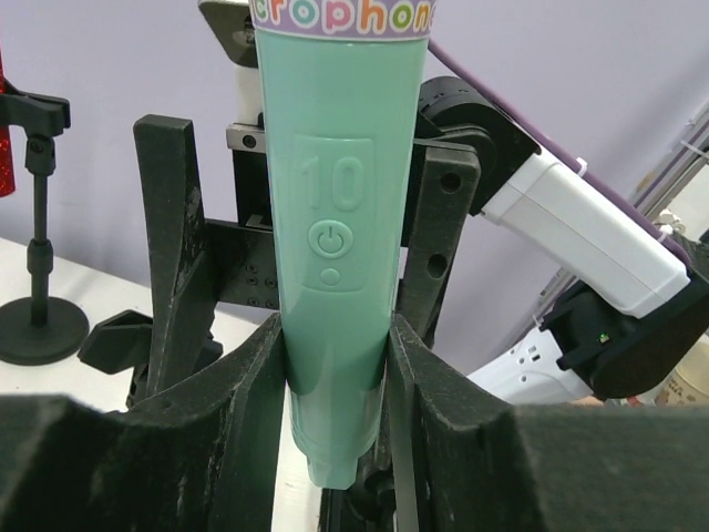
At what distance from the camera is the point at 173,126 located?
163mm

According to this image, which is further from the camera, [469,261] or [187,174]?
[469,261]

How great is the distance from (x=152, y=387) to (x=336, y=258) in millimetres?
113

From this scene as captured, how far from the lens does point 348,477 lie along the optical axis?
0.502 feet

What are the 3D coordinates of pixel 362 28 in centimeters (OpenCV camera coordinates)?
(0.1, -4.2, 7.5)

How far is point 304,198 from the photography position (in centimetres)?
9.4

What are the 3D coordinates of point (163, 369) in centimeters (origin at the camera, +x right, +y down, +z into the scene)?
(-7.7, 3.9, 17.1)

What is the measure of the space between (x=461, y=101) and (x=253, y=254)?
0.456ft

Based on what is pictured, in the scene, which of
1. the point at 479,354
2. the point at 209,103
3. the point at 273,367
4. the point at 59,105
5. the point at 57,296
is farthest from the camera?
the point at 479,354

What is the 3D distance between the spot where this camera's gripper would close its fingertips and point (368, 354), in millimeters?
29

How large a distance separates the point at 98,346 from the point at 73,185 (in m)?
0.527

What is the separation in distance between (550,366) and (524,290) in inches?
14.33

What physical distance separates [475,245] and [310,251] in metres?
0.616

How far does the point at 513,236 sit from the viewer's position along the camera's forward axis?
2.207 ft

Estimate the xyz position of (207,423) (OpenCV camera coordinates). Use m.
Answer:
(-0.022, 0.023, 0.064)

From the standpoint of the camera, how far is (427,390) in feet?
0.271

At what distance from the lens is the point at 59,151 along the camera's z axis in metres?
0.611

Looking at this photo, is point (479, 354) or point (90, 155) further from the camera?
point (479, 354)

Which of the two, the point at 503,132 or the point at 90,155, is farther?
the point at 90,155

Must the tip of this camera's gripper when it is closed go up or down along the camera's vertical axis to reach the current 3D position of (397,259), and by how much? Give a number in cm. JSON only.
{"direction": "up", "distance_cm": 2.2}

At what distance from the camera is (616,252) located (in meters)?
0.304

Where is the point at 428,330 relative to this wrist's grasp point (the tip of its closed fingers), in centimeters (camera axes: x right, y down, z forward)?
(3.9, 0.8, 5.0)

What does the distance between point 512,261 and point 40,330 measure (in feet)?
2.218

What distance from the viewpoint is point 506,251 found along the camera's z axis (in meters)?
0.687

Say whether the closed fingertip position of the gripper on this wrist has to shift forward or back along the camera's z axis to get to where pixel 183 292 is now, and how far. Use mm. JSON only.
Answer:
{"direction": "forward", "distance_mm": 28}

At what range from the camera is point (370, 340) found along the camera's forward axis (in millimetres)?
120

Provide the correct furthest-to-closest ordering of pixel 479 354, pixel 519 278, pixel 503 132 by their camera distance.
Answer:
pixel 479 354 > pixel 519 278 > pixel 503 132
